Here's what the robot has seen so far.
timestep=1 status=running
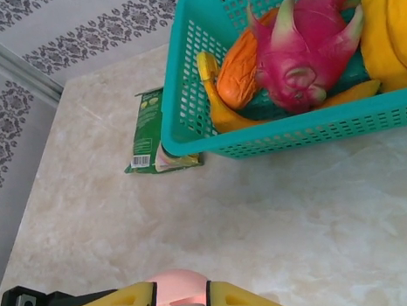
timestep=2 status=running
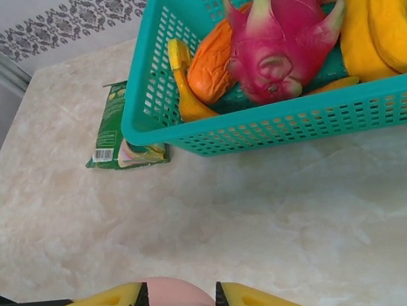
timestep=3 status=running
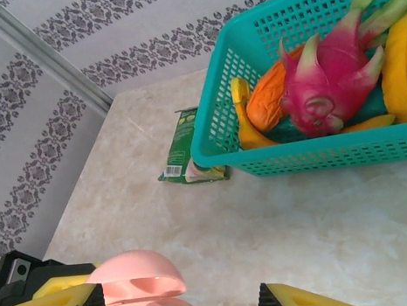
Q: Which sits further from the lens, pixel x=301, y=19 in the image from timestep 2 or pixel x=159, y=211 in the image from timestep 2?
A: pixel x=159, y=211 in the image from timestep 2
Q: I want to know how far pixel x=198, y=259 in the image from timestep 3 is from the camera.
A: 470 mm
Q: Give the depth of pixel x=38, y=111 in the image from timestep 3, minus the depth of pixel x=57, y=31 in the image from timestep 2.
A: 148 mm
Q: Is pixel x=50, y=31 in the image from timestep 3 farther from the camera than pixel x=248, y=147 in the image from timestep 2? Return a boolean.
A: true
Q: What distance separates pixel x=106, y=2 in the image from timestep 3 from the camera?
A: 621 mm
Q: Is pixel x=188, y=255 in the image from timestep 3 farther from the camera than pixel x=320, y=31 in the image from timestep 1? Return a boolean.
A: true
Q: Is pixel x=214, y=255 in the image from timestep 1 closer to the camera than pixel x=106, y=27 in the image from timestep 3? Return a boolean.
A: true
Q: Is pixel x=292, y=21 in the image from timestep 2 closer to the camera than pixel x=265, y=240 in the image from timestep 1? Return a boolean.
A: true
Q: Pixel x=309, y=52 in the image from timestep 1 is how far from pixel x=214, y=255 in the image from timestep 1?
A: 246 mm
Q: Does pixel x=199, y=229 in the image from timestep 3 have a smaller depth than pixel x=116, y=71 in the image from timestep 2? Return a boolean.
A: true
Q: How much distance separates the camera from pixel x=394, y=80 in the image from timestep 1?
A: 350 mm
